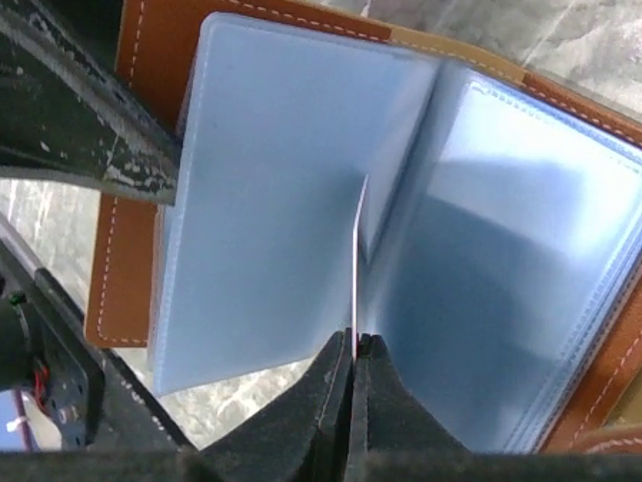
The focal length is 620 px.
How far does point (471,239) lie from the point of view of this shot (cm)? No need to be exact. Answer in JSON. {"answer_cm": 15}
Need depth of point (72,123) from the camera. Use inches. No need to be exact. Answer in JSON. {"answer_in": 5}
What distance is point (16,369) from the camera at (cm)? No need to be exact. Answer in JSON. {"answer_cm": 42}
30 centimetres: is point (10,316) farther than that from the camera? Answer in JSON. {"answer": true}
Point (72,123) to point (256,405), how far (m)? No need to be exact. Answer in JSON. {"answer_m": 0.16}
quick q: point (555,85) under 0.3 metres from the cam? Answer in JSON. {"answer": true}
